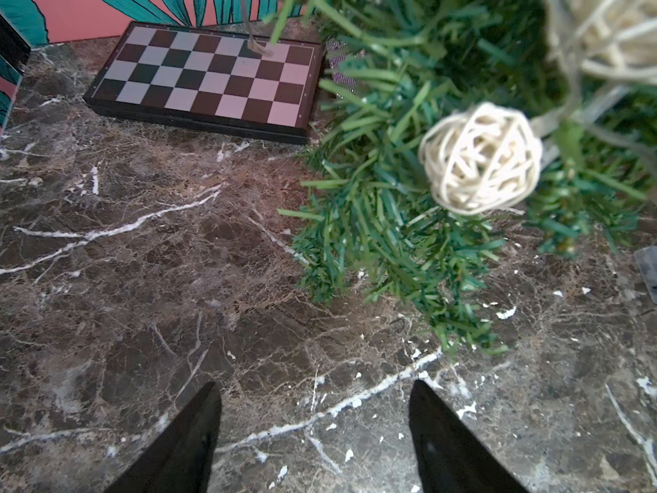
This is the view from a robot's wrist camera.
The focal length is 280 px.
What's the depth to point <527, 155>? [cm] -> 7.7 centimeters.
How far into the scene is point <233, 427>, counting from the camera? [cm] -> Looks like 23.2 centimeters.
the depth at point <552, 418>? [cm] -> It's 24.7 centimeters away.
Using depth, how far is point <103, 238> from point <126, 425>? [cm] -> Looks like 17.6 centimeters.
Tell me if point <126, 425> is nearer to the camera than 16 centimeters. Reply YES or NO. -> NO
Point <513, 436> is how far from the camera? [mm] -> It's about 241 millimeters away.
